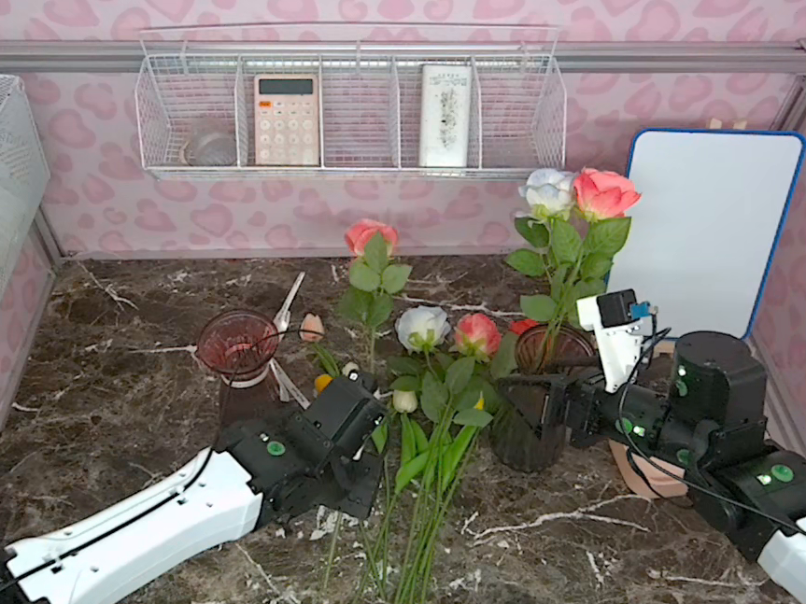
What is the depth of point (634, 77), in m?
1.023
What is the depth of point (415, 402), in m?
1.005
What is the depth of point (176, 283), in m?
1.206
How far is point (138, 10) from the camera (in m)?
0.945
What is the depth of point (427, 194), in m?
1.181
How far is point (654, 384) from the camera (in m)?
1.056
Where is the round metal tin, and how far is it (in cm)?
(210, 149), 95.0 cm
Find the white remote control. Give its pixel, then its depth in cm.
(445, 90), 93.7 cm
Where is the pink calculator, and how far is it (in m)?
(286, 106), 0.955 m
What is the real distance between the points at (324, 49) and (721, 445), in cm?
69.6
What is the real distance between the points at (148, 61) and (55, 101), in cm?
20.4
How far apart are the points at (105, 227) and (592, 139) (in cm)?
83.3
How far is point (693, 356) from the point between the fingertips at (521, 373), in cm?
19.8
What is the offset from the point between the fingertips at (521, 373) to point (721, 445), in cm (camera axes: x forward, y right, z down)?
-17.2, 12.0, 4.3
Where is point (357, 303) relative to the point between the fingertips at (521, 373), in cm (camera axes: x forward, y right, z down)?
18.5, -17.2, -7.6
